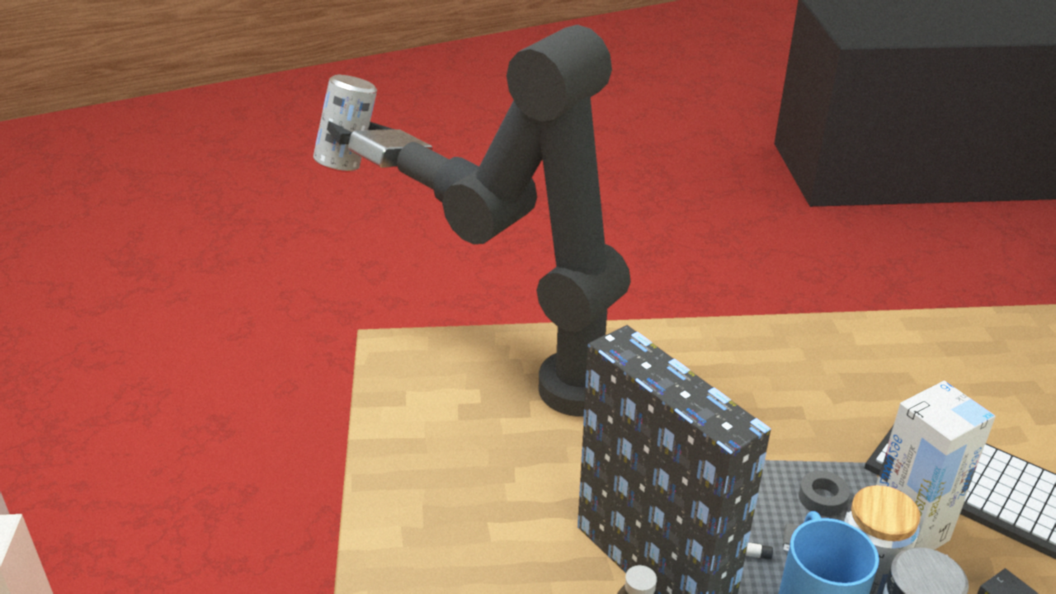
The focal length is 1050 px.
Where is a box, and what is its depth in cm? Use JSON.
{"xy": [935, 457], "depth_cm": 110.8}
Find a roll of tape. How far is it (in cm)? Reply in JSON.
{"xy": [827, 484], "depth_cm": 128.5}
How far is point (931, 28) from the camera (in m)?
2.921
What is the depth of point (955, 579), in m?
1.044
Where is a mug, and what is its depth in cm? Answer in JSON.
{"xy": [829, 558], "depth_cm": 115.3}
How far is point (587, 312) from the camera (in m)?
1.282
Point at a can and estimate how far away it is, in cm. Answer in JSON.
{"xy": [347, 115], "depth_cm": 143.4}
